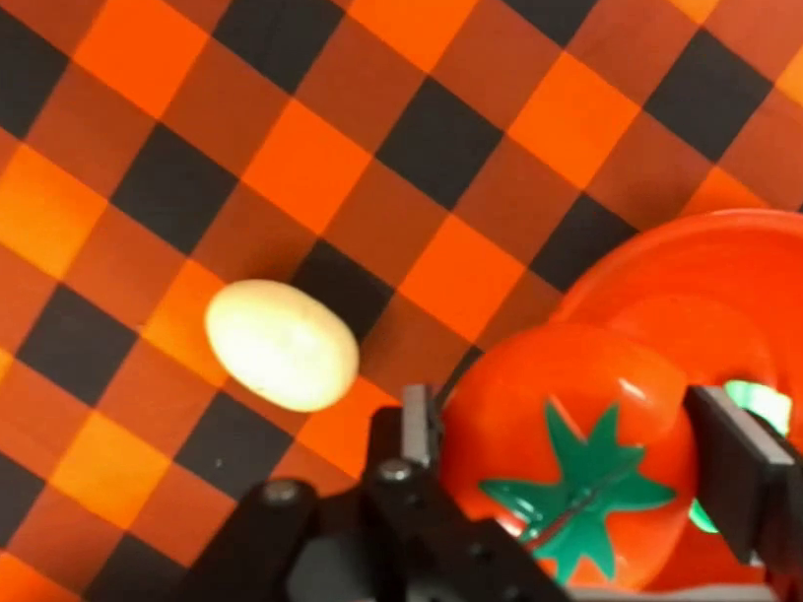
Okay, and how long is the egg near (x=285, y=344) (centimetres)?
6 cm
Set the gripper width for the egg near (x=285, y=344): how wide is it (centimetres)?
4 cm
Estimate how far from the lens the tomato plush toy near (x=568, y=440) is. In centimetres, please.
14 cm
